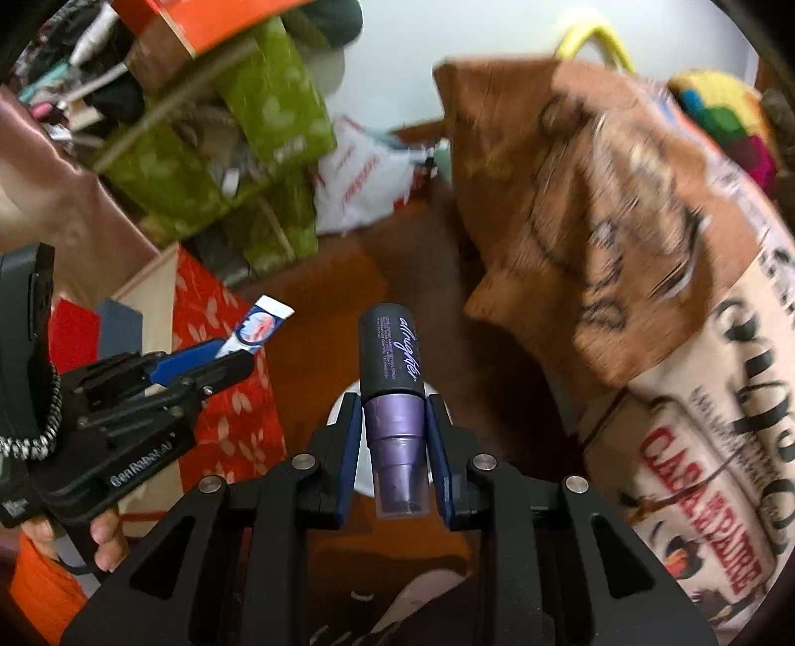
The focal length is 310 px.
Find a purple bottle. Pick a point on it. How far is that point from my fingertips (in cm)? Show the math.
Where the fingertips would meet: at (391, 413), depth ≈ 12.9 cm
Purple bottle: at (393, 386), depth ≈ 10.9 cm
Forward = object depth - fingertip depth = 10.9 - 12.9 = -2.0 cm
Right of the fingertips ≈ 0.1 cm
Down from the fingertips ≈ -1.6 cm
Total distance = √(forward² + right² + down²) = √((-2.0)² + 0.1² + (-1.6)²) = 2.6 cm
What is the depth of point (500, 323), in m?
0.32
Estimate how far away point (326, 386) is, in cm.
66.8
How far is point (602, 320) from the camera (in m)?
0.22
